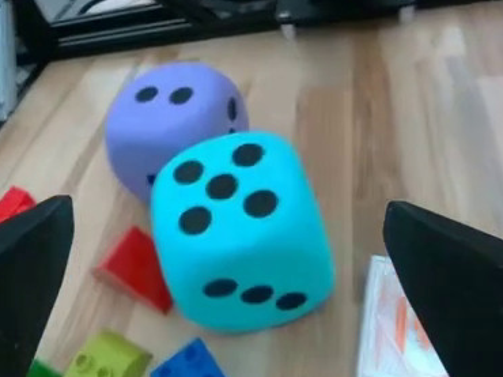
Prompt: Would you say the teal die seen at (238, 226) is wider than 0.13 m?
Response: no

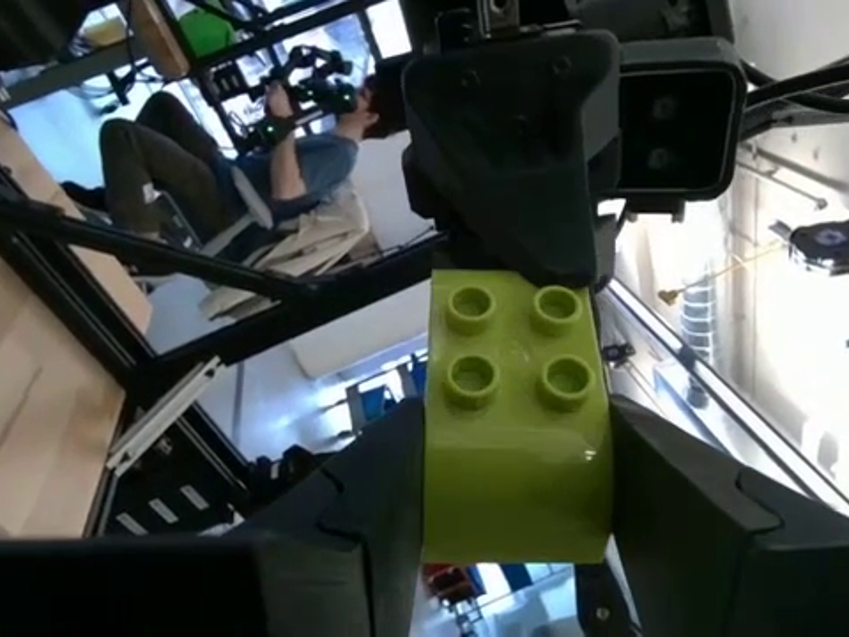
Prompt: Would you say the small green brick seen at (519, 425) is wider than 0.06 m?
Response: no

